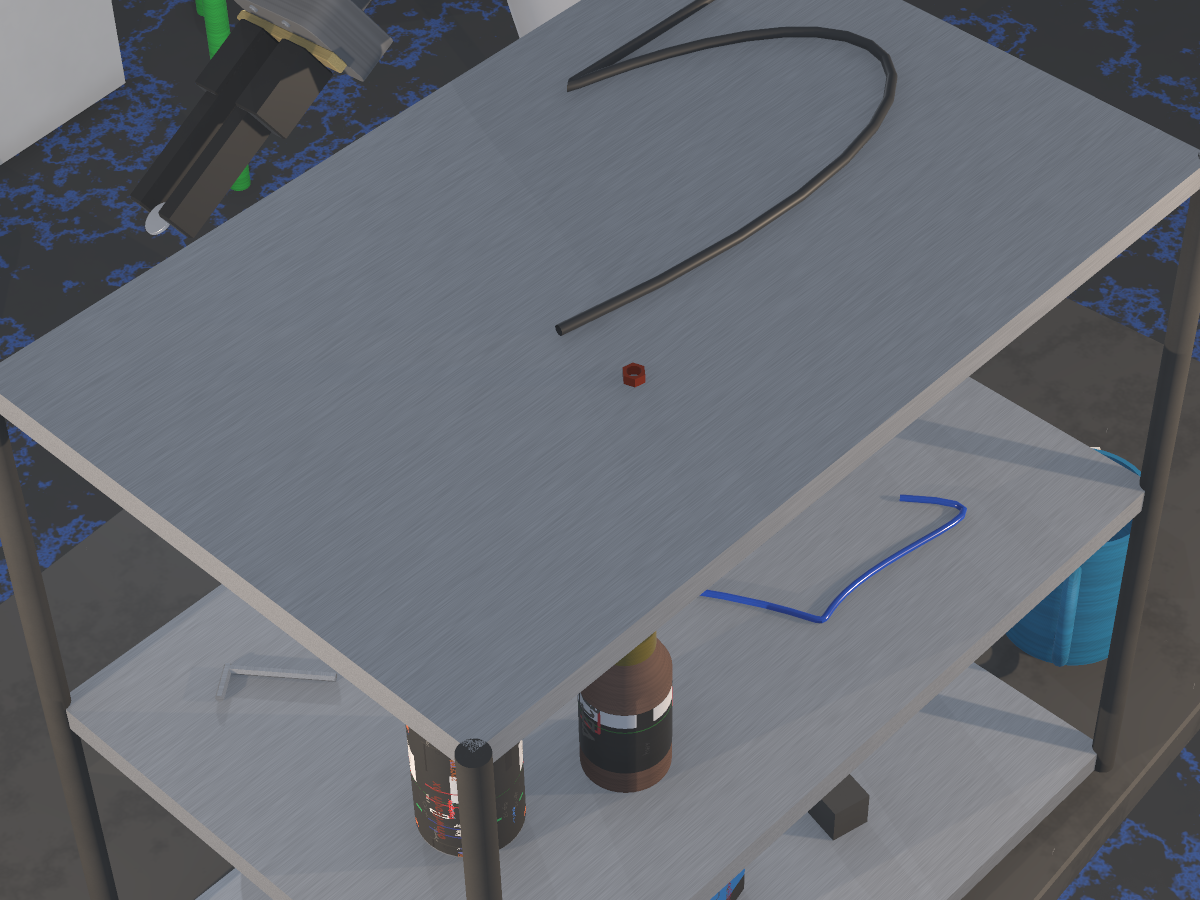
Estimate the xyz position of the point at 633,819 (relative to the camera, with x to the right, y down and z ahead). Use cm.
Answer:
(1.6, 17.7, 128.7)

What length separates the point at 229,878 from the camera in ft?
5.052

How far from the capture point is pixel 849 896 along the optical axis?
1524 millimetres

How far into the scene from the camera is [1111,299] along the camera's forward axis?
125.53 inches

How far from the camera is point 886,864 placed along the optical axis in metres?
1.540

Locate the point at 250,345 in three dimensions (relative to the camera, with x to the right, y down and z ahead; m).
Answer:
(-0.156, -0.047, 1.200)

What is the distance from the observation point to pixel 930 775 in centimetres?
158.5

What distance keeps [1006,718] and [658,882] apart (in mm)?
417

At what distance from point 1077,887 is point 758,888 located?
1.132 meters

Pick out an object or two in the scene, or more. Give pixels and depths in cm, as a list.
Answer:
- nut (633, 370): 118.2 cm

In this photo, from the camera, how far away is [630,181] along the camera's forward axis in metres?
1.279

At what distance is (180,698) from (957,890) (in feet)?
1.538

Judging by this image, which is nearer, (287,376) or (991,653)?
(287,376)

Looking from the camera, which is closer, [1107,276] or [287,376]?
[287,376]

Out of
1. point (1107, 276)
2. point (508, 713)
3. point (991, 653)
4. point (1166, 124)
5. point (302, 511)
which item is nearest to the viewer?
point (508, 713)

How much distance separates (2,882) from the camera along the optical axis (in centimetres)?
155.9

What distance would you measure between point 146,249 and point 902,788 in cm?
190.4

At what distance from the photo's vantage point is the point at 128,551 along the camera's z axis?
174.5 cm
